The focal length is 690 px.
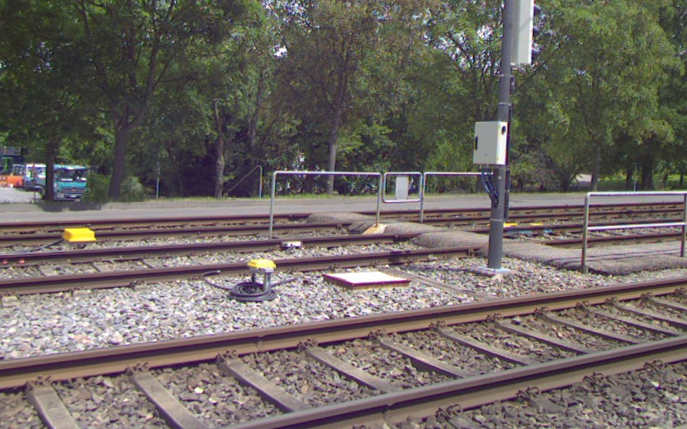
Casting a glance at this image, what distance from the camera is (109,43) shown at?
52.7ft

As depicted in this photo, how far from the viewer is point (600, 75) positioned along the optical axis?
2820cm

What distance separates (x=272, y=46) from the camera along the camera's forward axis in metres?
20.0

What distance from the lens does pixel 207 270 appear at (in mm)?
7765

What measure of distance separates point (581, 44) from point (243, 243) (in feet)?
80.1

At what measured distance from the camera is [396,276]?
769 cm

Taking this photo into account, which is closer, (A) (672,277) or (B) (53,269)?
(B) (53,269)

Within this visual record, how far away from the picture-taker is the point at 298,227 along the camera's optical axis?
1230cm

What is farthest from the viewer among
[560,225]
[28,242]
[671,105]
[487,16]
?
[671,105]

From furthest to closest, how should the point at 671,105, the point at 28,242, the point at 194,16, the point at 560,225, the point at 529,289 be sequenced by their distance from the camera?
1. the point at 671,105
2. the point at 194,16
3. the point at 560,225
4. the point at 28,242
5. the point at 529,289

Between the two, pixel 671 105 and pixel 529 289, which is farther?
pixel 671 105

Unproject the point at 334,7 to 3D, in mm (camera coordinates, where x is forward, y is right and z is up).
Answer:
(18181, -260, 5321)

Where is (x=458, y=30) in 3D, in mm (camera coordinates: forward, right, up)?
(23119, 3788, 5898)

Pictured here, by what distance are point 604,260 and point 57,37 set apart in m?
12.9

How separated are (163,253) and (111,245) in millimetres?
687

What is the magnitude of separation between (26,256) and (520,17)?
6653 millimetres

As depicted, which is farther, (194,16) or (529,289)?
(194,16)

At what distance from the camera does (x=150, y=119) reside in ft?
59.2

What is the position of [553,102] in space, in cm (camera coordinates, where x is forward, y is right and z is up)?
(2658, 777, 409)

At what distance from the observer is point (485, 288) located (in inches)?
305

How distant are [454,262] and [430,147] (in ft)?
128

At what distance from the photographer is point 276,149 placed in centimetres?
4427

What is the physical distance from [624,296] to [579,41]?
19.5m
